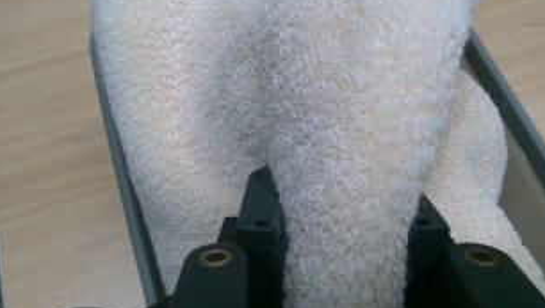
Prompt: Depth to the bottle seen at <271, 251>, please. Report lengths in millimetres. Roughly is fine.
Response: I don't see the bottle anywhere in the frame.

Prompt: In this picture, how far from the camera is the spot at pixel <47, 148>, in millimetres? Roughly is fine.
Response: 286 mm

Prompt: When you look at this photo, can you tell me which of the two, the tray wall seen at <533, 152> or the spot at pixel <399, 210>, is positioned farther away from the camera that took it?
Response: The tray wall seen at <533, 152>

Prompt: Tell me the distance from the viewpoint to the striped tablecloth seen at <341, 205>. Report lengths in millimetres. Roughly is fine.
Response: I don't see a striped tablecloth.

